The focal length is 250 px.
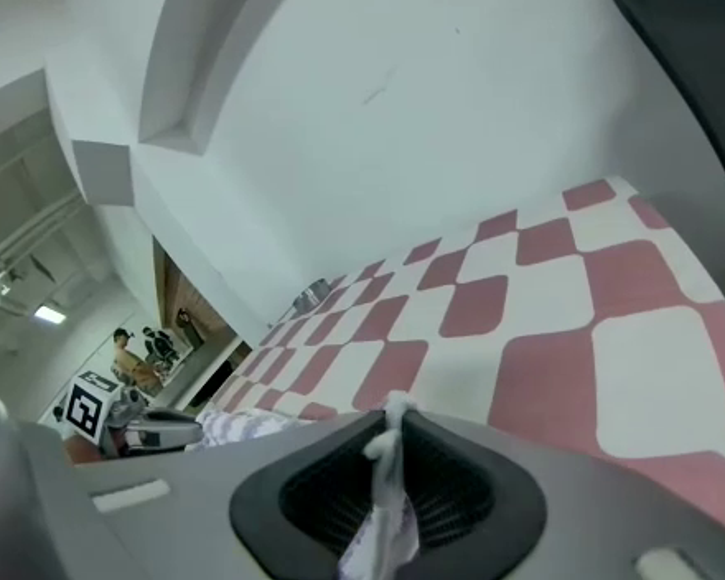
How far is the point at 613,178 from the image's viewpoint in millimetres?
215

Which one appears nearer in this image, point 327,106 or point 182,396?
point 327,106

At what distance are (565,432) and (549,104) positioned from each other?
409 millimetres

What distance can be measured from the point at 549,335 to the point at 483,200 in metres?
0.32

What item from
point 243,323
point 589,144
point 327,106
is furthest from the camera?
point 243,323

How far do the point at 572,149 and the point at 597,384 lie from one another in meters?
0.36

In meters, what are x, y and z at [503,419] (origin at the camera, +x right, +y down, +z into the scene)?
(0.084, 0.080, 0.127)

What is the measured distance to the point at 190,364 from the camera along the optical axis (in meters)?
1.61

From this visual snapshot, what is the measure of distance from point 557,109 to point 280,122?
0.54 metres

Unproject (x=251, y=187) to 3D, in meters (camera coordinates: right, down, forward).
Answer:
(-0.332, -0.301, 0.685)

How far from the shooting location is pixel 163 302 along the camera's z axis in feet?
9.39

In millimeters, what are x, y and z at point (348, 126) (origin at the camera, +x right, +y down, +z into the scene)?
(-33, -316, 433)

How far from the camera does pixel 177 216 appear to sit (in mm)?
657

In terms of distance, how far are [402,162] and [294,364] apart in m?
0.40

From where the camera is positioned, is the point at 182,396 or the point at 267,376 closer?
the point at 267,376

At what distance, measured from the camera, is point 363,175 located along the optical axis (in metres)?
0.49

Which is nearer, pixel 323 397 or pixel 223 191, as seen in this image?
pixel 323 397

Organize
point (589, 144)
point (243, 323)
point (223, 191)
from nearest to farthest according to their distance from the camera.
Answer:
point (589, 144) → point (223, 191) → point (243, 323)

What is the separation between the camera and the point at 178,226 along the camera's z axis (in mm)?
681

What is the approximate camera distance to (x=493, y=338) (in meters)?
0.18

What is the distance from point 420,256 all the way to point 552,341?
29.9 centimetres

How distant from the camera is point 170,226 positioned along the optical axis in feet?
2.39

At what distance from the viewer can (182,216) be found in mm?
666
